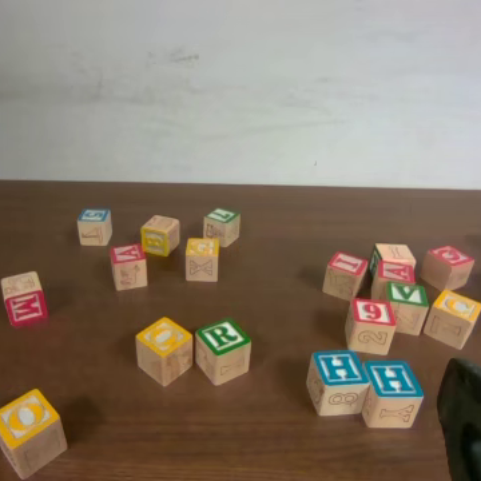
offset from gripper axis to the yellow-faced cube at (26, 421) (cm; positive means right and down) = -10.0, 13.2
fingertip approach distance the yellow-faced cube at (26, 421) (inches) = 4.3
